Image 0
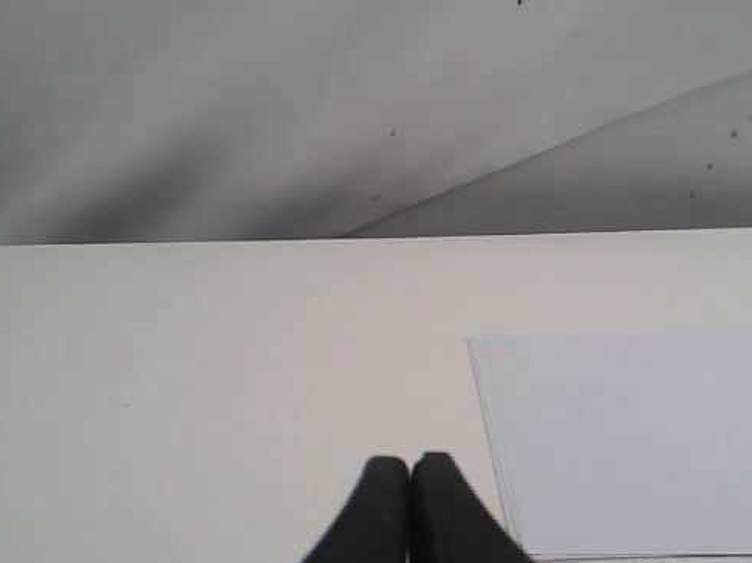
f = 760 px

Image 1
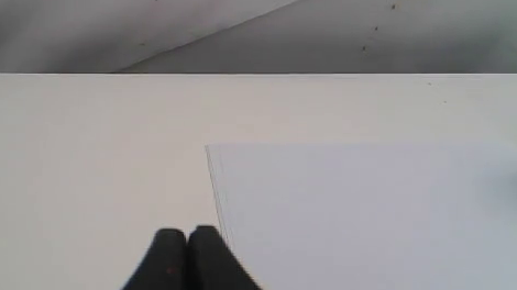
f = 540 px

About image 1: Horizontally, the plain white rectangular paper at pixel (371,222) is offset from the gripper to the right.
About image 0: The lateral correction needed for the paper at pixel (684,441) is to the right.
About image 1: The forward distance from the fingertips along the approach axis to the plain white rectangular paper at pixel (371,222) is 30 centimetres.
